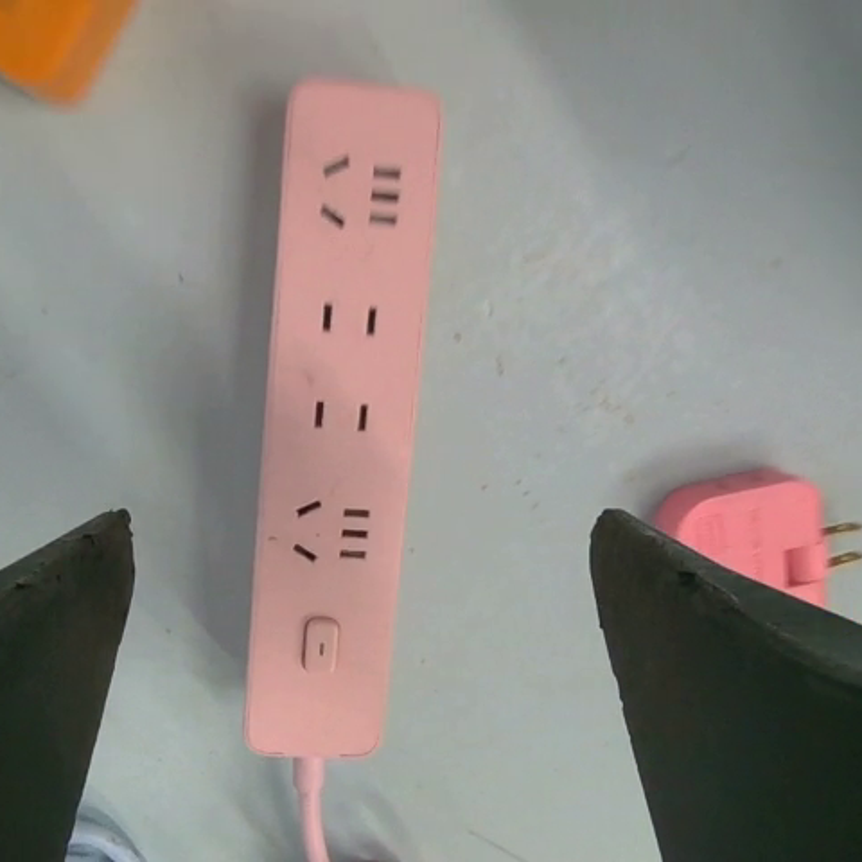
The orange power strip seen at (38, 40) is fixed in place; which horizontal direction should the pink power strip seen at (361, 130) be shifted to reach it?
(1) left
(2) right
(1) left
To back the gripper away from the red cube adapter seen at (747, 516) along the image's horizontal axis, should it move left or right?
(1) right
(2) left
(2) left
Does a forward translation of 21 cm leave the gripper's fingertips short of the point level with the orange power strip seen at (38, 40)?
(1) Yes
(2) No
(2) No
